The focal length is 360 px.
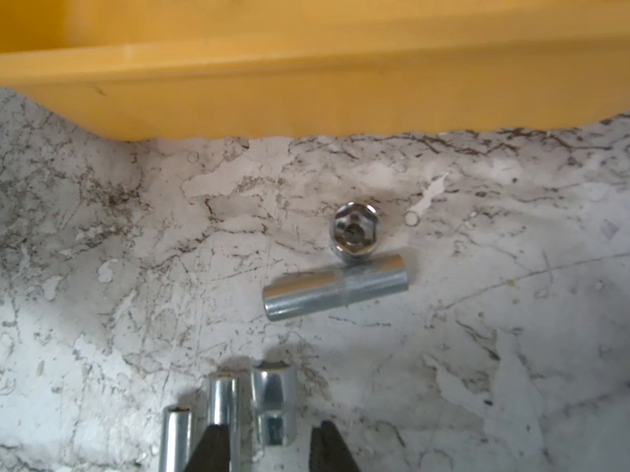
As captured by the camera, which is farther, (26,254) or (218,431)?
(26,254)

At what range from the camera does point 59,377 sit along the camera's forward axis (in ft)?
0.418

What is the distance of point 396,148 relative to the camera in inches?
5.33

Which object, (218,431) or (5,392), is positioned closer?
(218,431)

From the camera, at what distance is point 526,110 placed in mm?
110

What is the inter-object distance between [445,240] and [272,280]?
0.201 ft

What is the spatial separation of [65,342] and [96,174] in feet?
0.216

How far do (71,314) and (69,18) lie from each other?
118 mm

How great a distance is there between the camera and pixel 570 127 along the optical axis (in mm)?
132

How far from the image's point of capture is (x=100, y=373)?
0.127 metres

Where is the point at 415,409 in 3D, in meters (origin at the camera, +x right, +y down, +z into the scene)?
(0.032, 0.053, 0.120)

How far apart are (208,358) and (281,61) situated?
0.097m

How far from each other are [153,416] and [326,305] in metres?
0.075

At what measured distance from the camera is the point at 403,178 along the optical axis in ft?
0.438

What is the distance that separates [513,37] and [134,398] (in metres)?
0.147

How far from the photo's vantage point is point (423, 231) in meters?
0.130

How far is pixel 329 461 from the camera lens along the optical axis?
80 mm

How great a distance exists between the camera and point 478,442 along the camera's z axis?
0.117 metres

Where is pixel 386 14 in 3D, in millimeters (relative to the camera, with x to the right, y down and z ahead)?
(27, -80, 146)

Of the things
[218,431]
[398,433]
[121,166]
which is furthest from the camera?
[121,166]

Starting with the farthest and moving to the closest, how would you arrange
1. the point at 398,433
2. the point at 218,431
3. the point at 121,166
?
the point at 121,166 > the point at 398,433 > the point at 218,431

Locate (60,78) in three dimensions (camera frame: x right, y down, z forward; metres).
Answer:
(-0.059, -0.034, 0.077)
